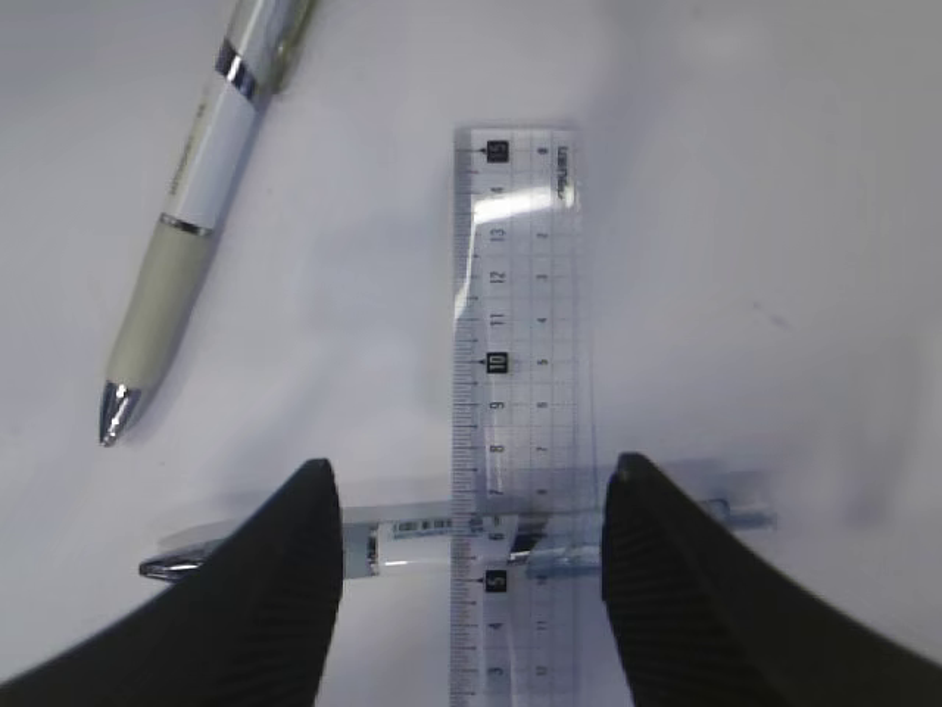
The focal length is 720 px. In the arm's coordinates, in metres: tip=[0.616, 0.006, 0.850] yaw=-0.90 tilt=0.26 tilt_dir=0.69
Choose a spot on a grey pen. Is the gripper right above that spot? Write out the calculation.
Grey pen: at (256, 58)
Going straight down, the gripper lands at: (463, 394)
Error right in the image ≈ -0.046 m
Error up in the image ≈ 0.076 m
Image right, in the arm's axes = (cos(yaw), sin(yaw)) = (cos(-0.90), sin(-0.90)) = (0.622, -0.783)
Image up, in the arm's axes = (-sin(yaw), cos(yaw)) = (0.783, 0.622)
Move = error right · image right + error up · image up = -0.046 · (0.622, -0.783) + 0.076 · (0.783, 0.622) = (0.031, 0.083) m
Target = tip + move = (0.616, 0.006) + (0.031, 0.083) = (0.647, 0.089) m
Distance to move = √(0.031² + 0.083²) = 0.089 m
Lined up (within 0.02 m)? 0.089 ≥ 0.02, so no
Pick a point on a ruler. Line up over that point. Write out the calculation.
Ruler: at (524, 479)
Going straight down, the gripper lands at: (463, 394)
Error right in the image ≈ 0.014 m
Error up in the image ≈ -0.020 m
Image right, in the arm's axes = (cos(yaw), sin(yaw)) = (cos(-0.90), sin(-0.90)) = (0.622, -0.783)
Image up, in the arm's axes = (-sin(yaw), cos(yaw)) = (0.783, 0.622)
Move = error right · image right + error up · image up = 0.014 · (0.622, -0.783) + (-0.020) · (0.783, 0.622) = (-0.007, -0.023) m
Target = tip + move = (0.616, 0.006) + (-0.007, -0.023) = (0.609, -0.017) m
Distance to move = √((-0.007)² + (-0.023)²) = 0.024 m
Lined up to begin with (within 0.02 m)? 0.024 ≥ 0.02, so no
